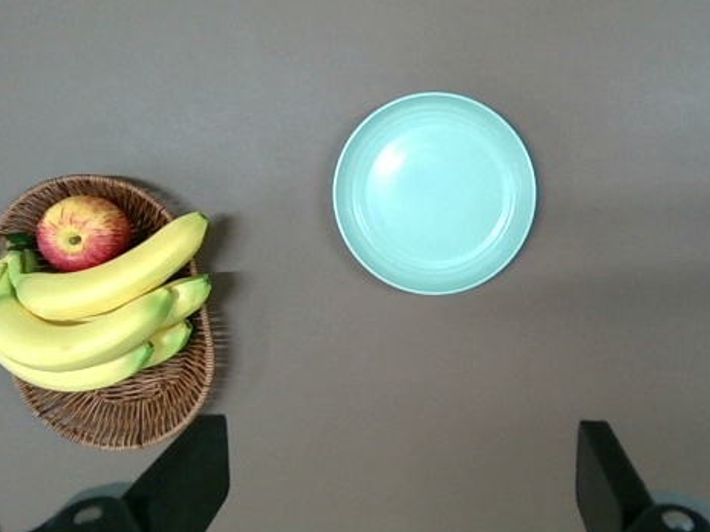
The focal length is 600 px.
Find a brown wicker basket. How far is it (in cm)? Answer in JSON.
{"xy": [127, 415], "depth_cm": 61.5}
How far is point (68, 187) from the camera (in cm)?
56.8
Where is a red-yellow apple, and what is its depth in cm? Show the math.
Pixel: (84, 230)
Opposite edges: (65, 198), (98, 263)
Size in the image = √((98 - 65)² + (263 - 198)²) = 73 px
True size ≈ 6.6 cm
Distance = focal length × true size / size in the image = 600 × 6.6 / 73 = 54.2 cm
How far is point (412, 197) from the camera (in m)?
0.602
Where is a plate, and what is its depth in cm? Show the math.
Pixel: (433, 176)
Opposite edges: (434, 92), (434, 294)
Size in the image = 294 - 92 = 202 px
True size ≈ 19.9 cm
Distance = focal length × true size / size in the image = 600 × 19.9 / 202 = 59.1 cm
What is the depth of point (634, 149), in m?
0.604
